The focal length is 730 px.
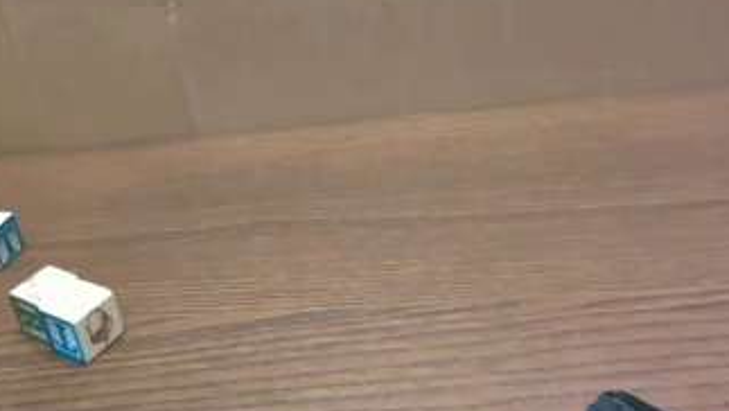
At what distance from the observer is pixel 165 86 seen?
618mm

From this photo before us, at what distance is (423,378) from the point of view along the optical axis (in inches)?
14.33

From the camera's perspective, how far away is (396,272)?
0.44 metres

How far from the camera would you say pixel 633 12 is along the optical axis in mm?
591

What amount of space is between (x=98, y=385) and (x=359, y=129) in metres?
0.32

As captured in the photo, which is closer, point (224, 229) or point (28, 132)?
point (224, 229)

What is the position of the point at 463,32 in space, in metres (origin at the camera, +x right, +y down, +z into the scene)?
(0.076, -0.138, 0.597)

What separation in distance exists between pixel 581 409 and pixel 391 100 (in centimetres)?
34.2

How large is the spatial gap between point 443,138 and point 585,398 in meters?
0.28

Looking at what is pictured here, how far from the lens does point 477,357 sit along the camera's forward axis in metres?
0.37

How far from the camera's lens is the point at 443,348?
1.247 ft

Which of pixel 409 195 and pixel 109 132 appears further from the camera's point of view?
pixel 109 132

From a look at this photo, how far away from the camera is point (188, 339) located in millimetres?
400

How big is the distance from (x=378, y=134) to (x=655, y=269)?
0.811 feet

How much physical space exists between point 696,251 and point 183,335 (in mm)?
282

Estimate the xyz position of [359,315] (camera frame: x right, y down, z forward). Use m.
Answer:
(-0.004, 0.059, 0.407)

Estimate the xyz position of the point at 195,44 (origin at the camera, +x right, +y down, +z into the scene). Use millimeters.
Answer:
(-142, -136, 597)

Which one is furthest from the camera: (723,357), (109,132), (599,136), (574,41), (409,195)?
(109,132)

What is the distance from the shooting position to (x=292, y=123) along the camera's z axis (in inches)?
25.06

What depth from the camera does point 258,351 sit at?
38.9cm

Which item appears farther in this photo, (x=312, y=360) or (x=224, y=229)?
(x=224, y=229)

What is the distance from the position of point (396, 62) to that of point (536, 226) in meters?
0.21

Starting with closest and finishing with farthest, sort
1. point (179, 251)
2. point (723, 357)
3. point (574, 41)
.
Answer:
1. point (723, 357)
2. point (179, 251)
3. point (574, 41)
